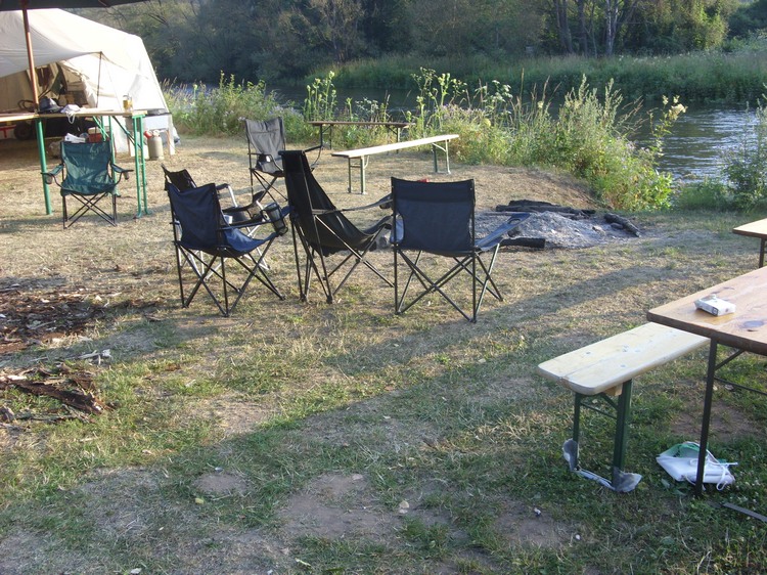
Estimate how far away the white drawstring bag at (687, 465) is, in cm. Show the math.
Endpoints: (656, 461), (733, 475)
Actual size ≈ 33.2 cm
Size in the image = √((733 - 656)² + (475 - 461)²) = 78 px
Focal length ≈ 840 px
Depth = focal length · actual size / size in the image = 840 · 33.2 / 78 = 357.5 cm
